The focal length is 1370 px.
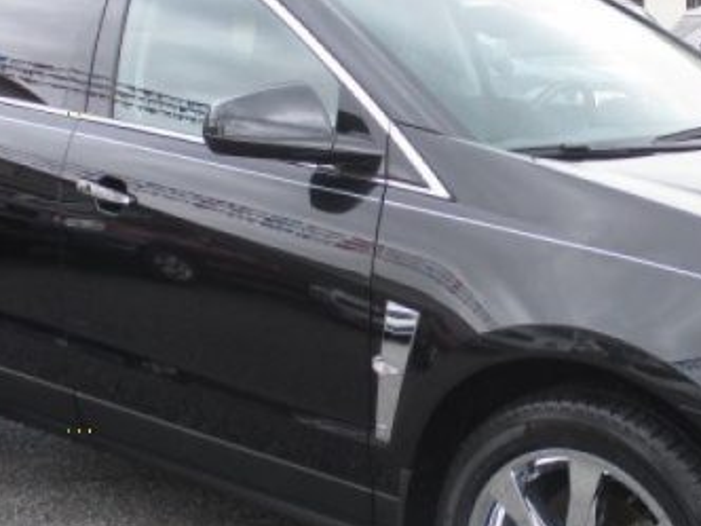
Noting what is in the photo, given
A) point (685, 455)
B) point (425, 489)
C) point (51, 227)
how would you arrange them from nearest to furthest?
point (685, 455)
point (425, 489)
point (51, 227)

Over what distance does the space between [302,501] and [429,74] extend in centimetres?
108

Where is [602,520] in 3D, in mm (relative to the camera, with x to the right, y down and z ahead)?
(519, 531, 2765)

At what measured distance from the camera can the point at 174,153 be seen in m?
3.62

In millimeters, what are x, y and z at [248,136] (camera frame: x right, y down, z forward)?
(-234, -292, 3229)

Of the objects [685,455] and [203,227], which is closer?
[685,455]

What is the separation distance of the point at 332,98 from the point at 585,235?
2.69 feet

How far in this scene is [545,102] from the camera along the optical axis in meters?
3.48

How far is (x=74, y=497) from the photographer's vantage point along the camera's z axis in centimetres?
460

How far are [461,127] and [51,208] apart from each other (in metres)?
1.31

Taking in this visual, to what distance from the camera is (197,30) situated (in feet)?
12.3

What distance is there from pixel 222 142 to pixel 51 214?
0.81 meters

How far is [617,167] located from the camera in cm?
304

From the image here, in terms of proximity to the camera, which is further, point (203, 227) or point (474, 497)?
point (203, 227)

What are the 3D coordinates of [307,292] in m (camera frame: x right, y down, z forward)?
(-0.10, 0.07, 3.22)

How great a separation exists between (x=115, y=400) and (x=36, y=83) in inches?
39.3

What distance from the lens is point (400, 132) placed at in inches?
125

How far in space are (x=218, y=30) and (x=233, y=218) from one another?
585 mm

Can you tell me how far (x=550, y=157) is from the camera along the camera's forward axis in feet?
10.1

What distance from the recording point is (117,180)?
12.2 ft

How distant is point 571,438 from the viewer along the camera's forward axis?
8.97 feet

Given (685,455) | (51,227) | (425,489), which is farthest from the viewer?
(51,227)
